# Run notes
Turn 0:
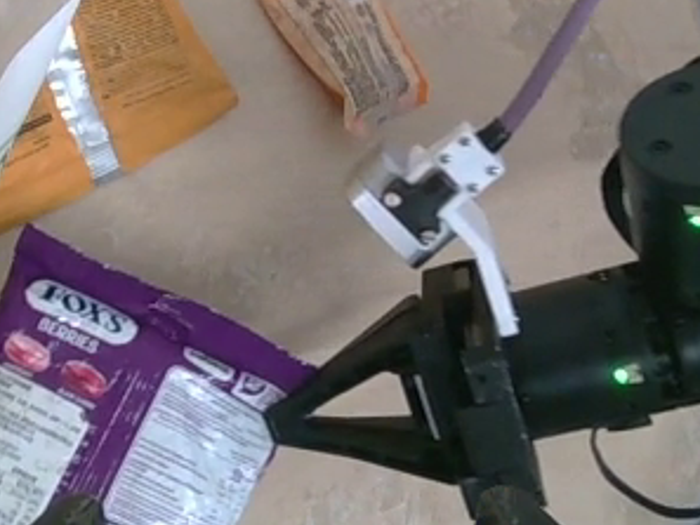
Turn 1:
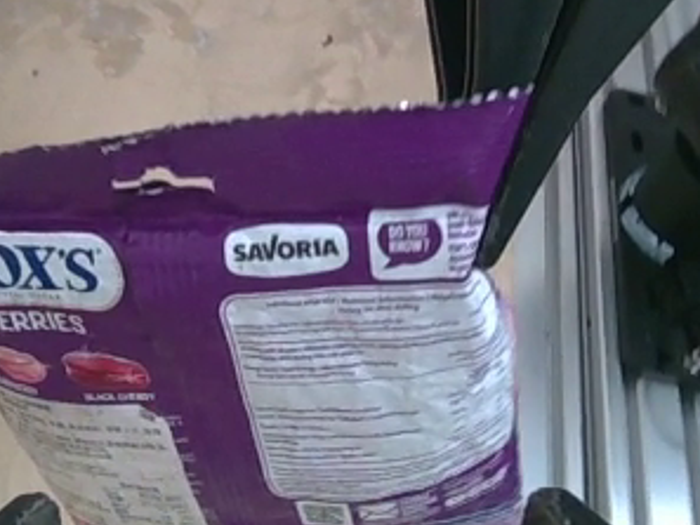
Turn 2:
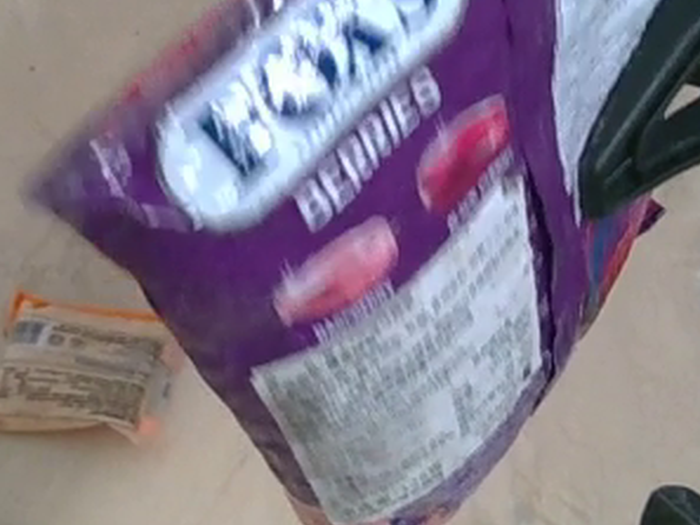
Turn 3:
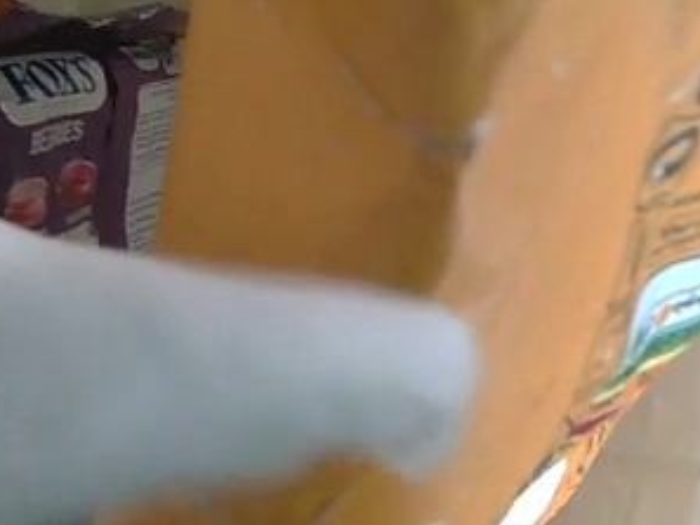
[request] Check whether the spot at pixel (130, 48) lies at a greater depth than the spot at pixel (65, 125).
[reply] Yes
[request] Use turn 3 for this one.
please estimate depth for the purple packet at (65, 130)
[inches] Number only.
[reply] 7.5
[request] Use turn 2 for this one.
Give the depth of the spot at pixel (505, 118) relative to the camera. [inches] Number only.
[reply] 4.9
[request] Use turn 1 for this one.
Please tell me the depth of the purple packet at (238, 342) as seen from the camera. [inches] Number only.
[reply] 6.8
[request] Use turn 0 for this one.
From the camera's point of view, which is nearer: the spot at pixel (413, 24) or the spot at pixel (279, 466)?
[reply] spot at pixel (279, 466)
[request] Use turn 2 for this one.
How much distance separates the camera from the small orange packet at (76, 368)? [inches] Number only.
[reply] 17.4
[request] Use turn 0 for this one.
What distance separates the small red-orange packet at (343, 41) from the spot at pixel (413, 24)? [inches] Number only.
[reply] 3.3
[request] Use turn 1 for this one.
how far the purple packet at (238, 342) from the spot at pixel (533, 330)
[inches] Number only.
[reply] 12.9
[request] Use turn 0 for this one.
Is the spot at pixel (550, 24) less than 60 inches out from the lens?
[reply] Yes
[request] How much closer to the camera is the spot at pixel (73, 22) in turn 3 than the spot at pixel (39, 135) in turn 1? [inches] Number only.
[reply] 10.9
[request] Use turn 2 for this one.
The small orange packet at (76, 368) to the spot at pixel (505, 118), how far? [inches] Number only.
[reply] 14.2
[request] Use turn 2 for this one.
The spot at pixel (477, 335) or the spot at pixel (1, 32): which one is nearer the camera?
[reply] spot at pixel (477, 335)
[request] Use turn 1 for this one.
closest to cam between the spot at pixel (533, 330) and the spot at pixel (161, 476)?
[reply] spot at pixel (161, 476)
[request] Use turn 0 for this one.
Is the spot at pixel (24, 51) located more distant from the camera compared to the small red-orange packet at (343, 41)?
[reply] No
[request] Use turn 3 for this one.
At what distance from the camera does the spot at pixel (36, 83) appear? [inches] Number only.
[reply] 7.1
